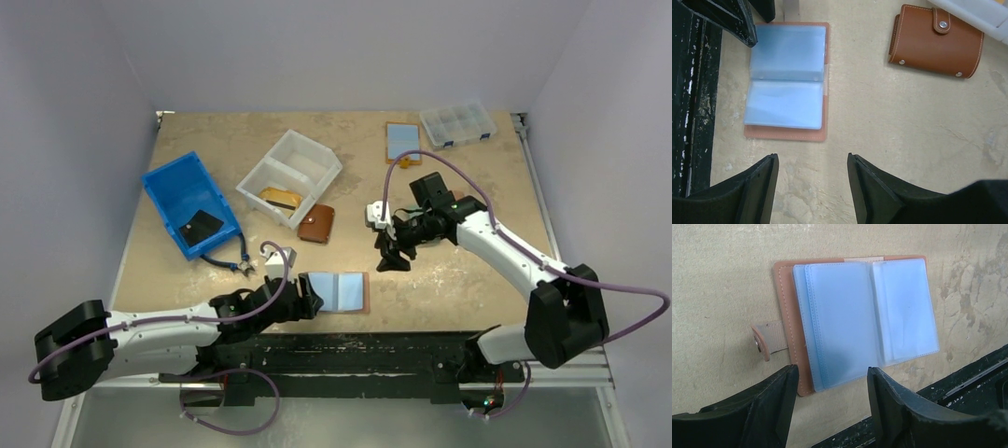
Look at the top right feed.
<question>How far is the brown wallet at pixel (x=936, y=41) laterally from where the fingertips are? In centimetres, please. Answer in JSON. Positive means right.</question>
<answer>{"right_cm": 15.5}</answer>
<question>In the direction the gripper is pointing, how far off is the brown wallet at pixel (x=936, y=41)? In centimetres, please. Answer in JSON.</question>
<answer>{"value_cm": 16.0}</answer>
